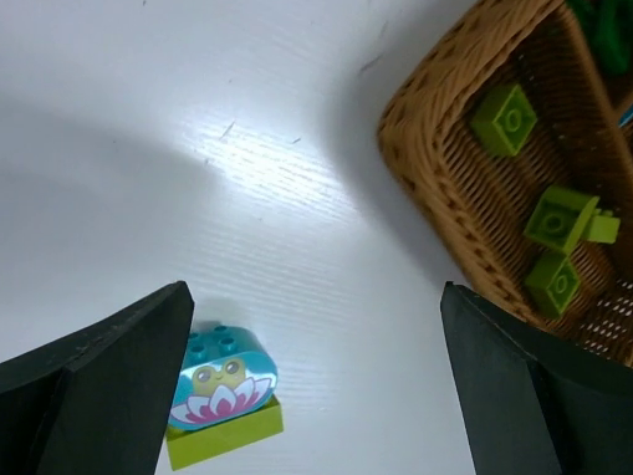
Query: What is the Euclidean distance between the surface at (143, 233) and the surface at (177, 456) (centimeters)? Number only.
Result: 11.9
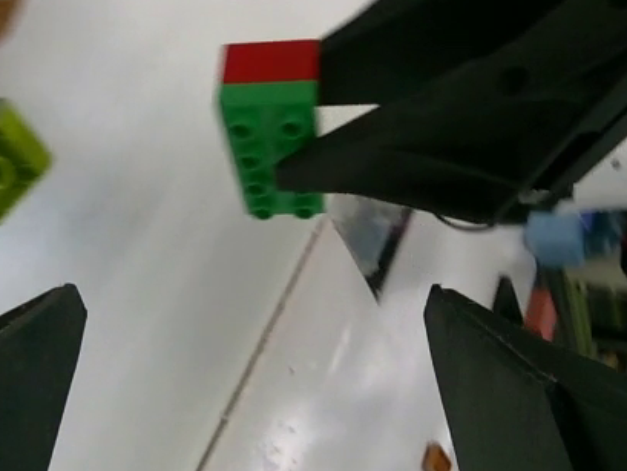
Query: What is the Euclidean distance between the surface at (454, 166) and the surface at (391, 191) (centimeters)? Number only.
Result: 2.6
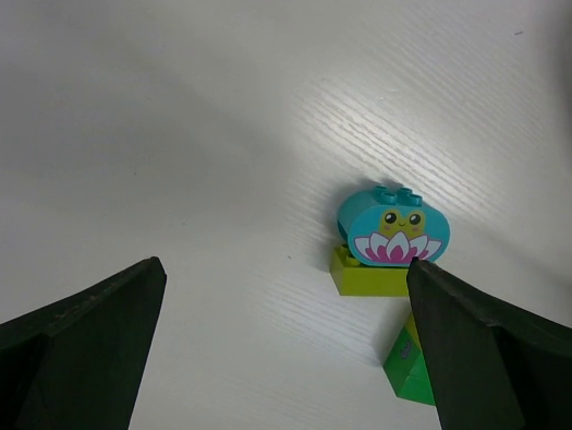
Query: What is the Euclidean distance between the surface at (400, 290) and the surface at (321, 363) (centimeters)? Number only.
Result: 9.0
